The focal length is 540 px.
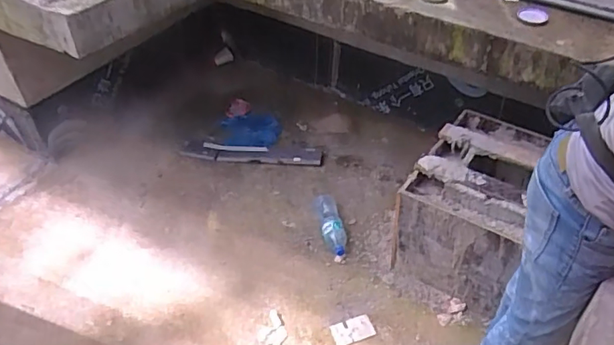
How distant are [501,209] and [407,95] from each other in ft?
3.171

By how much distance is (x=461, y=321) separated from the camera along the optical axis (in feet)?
5.296

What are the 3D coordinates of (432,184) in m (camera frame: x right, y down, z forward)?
(0.389, 0.039, 1.616)

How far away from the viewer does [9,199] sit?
6.823 feet

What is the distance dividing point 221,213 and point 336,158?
512mm

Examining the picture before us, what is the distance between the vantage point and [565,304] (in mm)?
903

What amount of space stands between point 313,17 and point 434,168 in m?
0.665

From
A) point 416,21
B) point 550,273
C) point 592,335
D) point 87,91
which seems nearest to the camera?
point 592,335

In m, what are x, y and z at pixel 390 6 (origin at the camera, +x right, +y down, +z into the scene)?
(0.264, -0.512, 1.693)

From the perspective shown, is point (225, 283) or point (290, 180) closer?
point (225, 283)

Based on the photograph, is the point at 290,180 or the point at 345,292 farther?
the point at 290,180

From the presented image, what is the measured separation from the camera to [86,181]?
217.2 cm

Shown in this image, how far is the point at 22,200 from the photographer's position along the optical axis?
2.076 m

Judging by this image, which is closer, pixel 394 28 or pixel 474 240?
pixel 474 240

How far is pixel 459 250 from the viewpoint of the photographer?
1542mm

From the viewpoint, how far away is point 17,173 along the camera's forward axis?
2198 millimetres

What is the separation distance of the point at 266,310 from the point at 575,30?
1273 millimetres

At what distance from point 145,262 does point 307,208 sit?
1.902ft

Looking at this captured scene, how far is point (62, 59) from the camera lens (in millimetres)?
1955

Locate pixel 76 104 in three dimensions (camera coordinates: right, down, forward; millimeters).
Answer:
(-932, -270, 2366)

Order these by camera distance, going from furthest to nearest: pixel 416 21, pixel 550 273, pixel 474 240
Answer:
pixel 416 21 > pixel 474 240 > pixel 550 273

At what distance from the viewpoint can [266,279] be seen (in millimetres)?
1792

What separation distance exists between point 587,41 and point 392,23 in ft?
1.911
